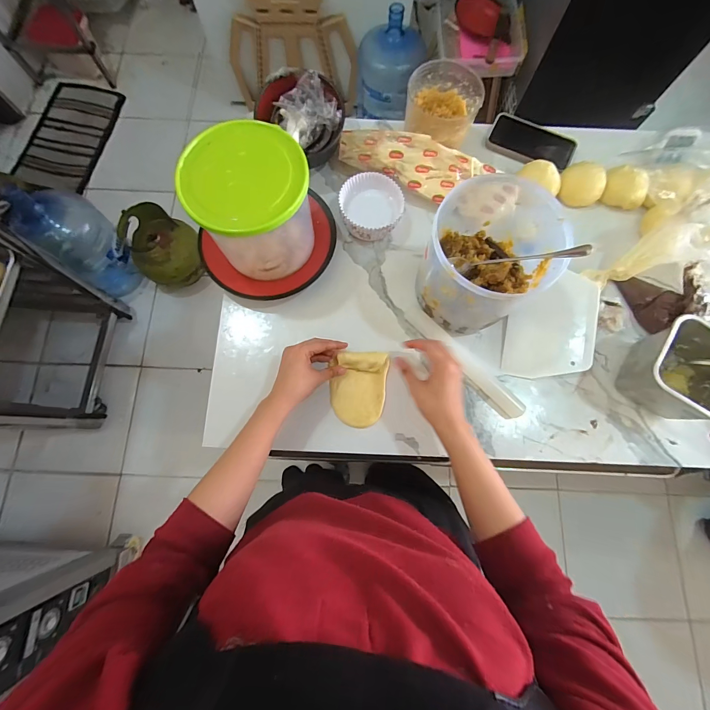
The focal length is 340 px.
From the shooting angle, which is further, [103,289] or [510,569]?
[103,289]

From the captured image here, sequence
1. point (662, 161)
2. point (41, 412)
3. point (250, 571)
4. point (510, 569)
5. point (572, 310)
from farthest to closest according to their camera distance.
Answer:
point (41, 412), point (662, 161), point (572, 310), point (510, 569), point (250, 571)

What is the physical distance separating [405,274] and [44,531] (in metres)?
1.584

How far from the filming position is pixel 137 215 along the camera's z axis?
4.059 feet

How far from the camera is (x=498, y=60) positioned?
4.211 ft

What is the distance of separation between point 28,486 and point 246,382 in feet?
4.378

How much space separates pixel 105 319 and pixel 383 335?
1236 mm

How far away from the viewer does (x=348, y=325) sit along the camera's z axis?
0.552m

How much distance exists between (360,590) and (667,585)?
1672 mm

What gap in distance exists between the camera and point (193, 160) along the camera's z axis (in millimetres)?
417

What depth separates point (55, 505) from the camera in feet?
4.138

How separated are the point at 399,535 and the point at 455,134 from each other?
1.890ft

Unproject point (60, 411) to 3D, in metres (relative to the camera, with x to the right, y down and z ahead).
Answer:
(-0.918, 0.176, 1.065)

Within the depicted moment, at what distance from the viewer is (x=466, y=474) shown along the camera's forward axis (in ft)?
1.313

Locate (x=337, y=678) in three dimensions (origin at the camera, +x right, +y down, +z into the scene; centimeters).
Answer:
(-0.9, 15.8, 16.7)

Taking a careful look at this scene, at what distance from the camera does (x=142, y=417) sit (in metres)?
1.317

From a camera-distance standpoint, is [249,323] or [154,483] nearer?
[249,323]

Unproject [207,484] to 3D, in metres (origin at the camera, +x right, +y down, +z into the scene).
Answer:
(-0.172, 0.152, 0.401)

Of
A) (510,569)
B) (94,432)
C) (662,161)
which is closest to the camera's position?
(510,569)

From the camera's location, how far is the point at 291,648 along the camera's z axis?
0.182 meters

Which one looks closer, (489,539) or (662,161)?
(489,539)

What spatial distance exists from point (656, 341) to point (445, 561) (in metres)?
0.434

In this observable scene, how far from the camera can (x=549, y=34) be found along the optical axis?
1.137 metres
